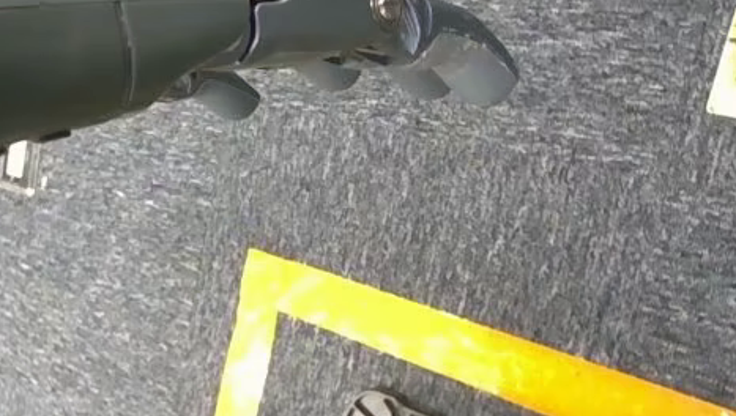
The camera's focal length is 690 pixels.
depth at the spot at pixel column 355, row 298: 645 mm
depth at the spot at pixel column 74, row 282: 804 mm
depth at the spot at pixel column 262, row 205: 692 mm
depth at the spot at pixel column 275, row 95: 690 mm
depth at the spot at pixel column 256, row 215: 696 mm
depth at the spot at pixel column 177, row 333: 736 mm
camera depth of the spot at pixel column 82, row 328: 797 mm
true distance the spot at pixel column 177, row 333 to the spot at pixel column 355, row 298: 223 mm
